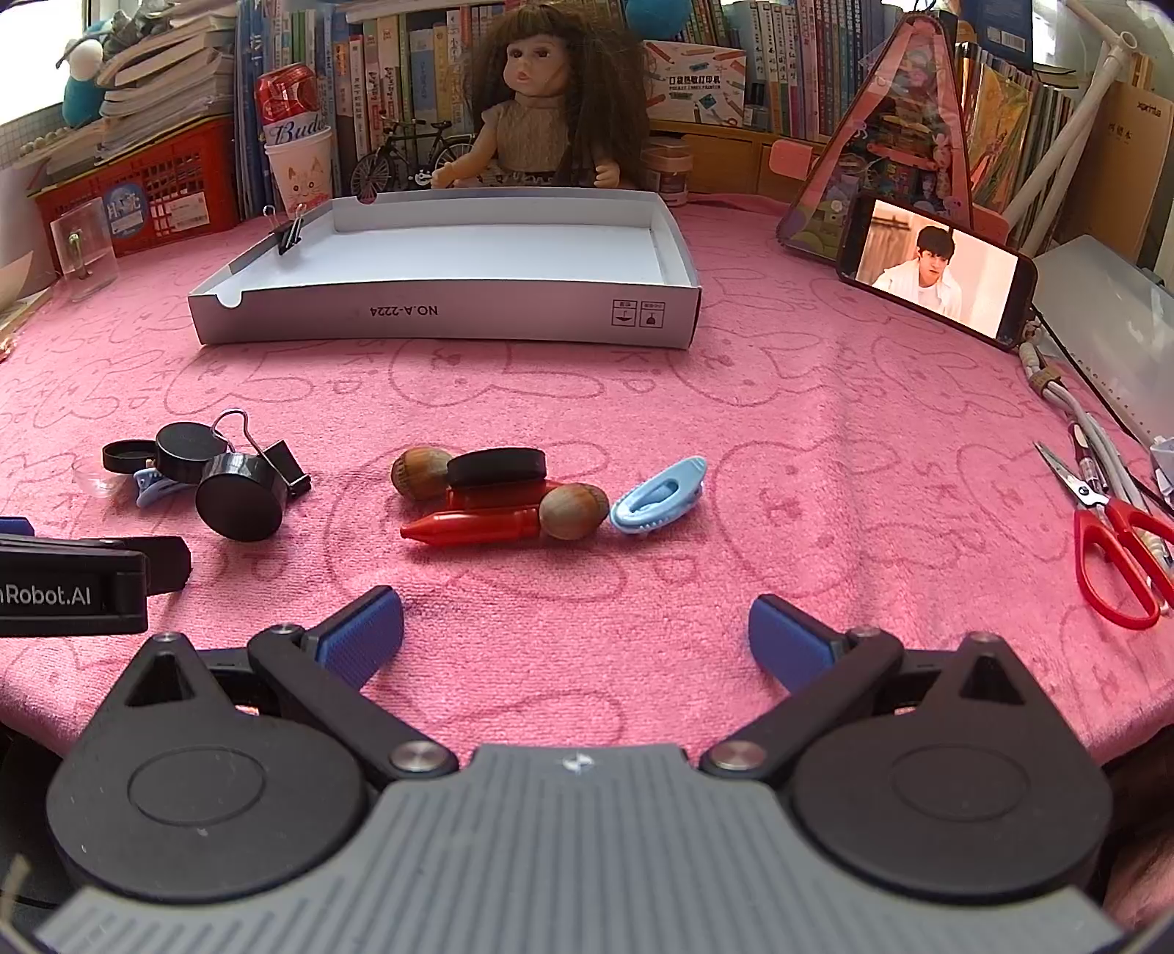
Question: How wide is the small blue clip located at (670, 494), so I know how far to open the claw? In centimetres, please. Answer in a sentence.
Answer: A gripper closing on the small blue clip located at (670, 494) needs an opening of about 1.6 centimetres.

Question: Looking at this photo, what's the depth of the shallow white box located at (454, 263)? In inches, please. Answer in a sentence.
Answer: From the viewpoint of this photo, the shallow white box located at (454, 263) is 14.7 inches away.

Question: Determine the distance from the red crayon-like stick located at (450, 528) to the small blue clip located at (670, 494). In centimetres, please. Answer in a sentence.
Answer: The distance separating the red crayon-like stick located at (450, 528) and the small blue clip located at (670, 494) is roughly 7.6 centimetres.

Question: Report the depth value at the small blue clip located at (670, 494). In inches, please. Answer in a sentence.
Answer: In camera coordinates, the small blue clip located at (670, 494) has a depth of 7.5 inches.

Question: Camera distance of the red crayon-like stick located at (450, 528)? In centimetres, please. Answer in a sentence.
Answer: Measured from the camera, the red crayon-like stick located at (450, 528) is 17.3 centimetres away.

